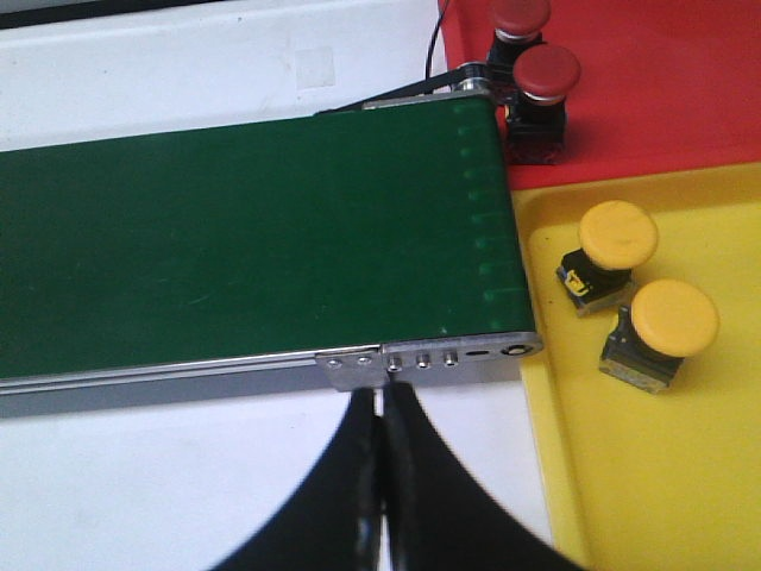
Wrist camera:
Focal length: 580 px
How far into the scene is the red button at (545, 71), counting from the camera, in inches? 13.3 inches
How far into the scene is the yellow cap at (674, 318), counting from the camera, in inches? 10.7 inches
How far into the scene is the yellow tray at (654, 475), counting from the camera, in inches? 12.3 inches
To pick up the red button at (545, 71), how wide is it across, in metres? 0.037 metres
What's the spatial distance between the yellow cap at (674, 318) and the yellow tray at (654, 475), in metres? 0.096 metres
